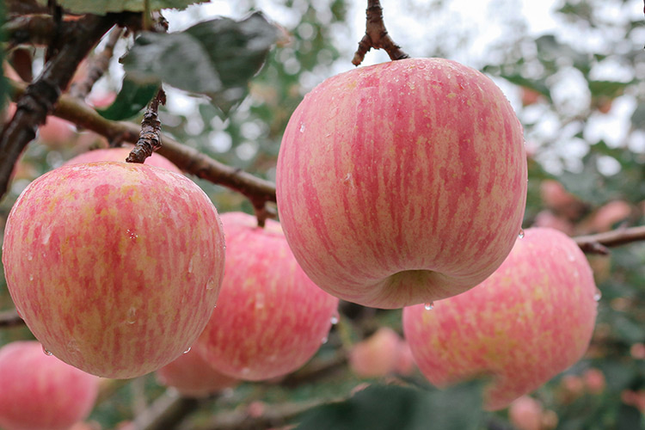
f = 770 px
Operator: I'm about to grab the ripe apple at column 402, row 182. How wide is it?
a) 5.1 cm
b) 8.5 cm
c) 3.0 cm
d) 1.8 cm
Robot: b) 8.5 cm
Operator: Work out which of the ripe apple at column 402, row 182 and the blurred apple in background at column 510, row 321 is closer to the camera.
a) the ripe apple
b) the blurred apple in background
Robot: a) the ripe apple
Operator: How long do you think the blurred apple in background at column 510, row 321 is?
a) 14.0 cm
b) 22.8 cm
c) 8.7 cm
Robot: c) 8.7 cm
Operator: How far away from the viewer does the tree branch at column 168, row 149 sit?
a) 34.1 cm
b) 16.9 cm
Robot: a) 34.1 cm
